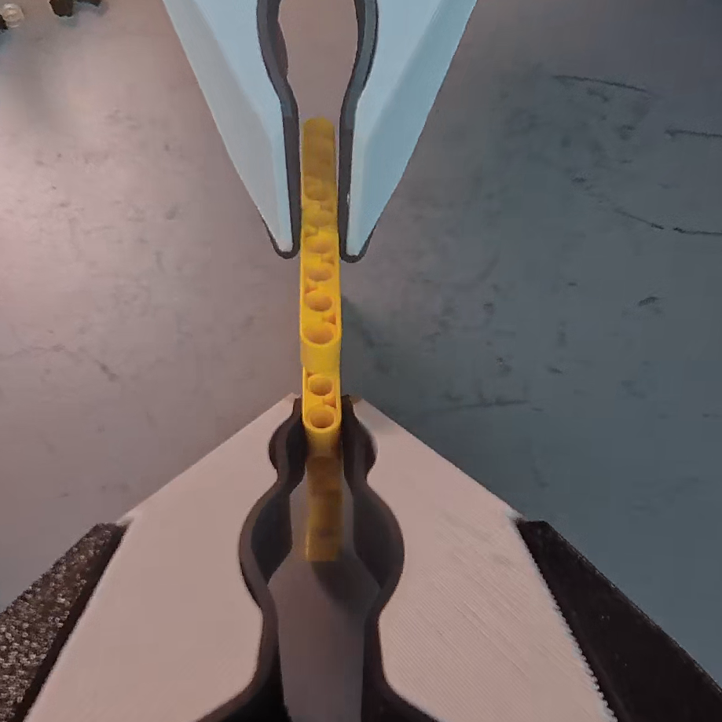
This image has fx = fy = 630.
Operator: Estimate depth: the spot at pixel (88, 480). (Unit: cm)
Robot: approximately 16.3 centimetres
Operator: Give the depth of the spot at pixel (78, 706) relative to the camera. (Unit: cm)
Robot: approximately 6.2 centimetres
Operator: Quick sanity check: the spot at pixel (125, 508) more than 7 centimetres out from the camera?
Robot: yes
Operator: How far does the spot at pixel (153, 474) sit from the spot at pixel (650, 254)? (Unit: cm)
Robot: approximately 15.6 centimetres
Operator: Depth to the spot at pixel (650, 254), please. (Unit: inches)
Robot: approximately 7.8 inches
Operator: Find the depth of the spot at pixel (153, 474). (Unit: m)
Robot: approximately 0.164 metres
